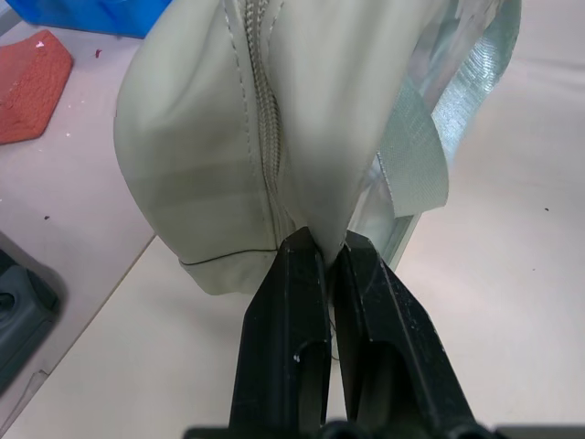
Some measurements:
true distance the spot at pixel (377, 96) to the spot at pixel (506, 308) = 17.5 cm
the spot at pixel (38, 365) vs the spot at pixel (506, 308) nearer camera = the spot at pixel (506, 308)
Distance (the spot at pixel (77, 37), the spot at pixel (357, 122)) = 48.8 cm
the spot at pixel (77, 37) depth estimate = 42.4 cm
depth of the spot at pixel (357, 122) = 6.7 cm
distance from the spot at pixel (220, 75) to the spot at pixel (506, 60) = 19.9 cm
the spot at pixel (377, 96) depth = 6.8 cm
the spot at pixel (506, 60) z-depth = 20.6 cm
